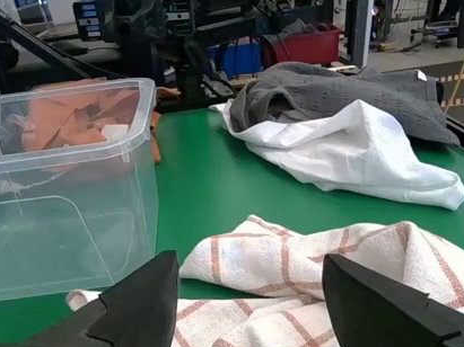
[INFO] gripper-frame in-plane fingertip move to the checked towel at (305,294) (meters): right by 0.06, then down by 0.11
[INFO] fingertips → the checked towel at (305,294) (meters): 0.20
